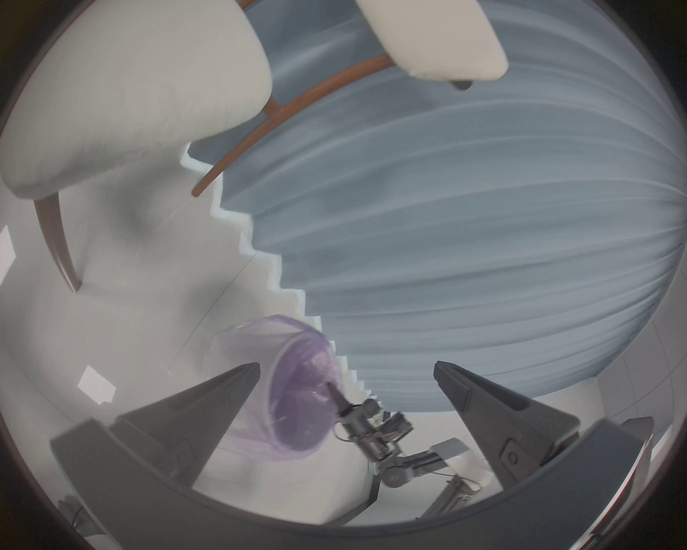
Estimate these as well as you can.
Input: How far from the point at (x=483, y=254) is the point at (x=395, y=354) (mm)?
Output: 716 mm
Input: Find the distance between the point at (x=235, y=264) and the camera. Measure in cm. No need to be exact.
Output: 58 cm
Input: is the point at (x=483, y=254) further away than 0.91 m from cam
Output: No
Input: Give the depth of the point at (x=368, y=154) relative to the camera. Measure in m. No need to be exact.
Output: 0.39 m
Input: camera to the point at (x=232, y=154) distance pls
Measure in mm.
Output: 344 mm
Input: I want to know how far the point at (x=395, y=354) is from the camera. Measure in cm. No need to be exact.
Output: 96 cm
